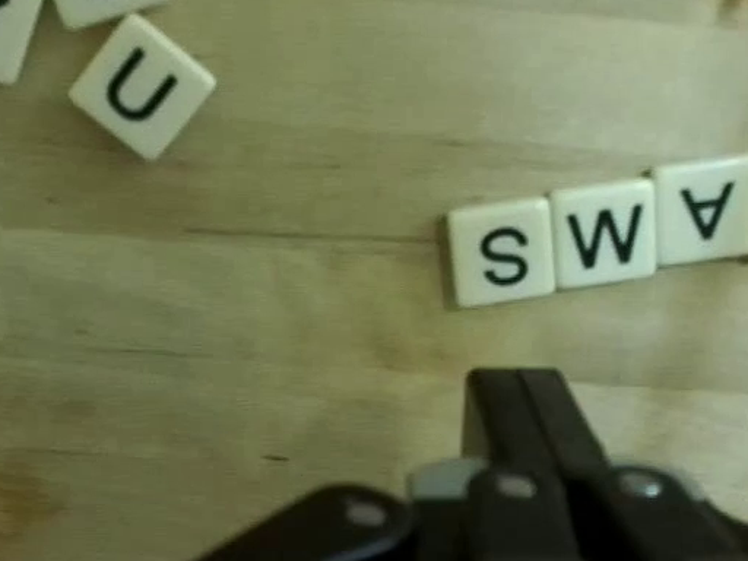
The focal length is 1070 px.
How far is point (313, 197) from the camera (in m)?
0.196
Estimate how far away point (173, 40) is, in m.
0.184
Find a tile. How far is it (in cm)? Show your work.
Position in the image: (140, 89)
Edges: (98, 53), (186, 121)
Size in the image = sqrt((186 - 98)^2 + (121 - 53)^2) = 111 px
Actual size ≈ 1.8 cm
Distance = focal length * actual size / size in the image = 1070 * 1.8 / 111 = 17.4 cm
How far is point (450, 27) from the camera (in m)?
0.184
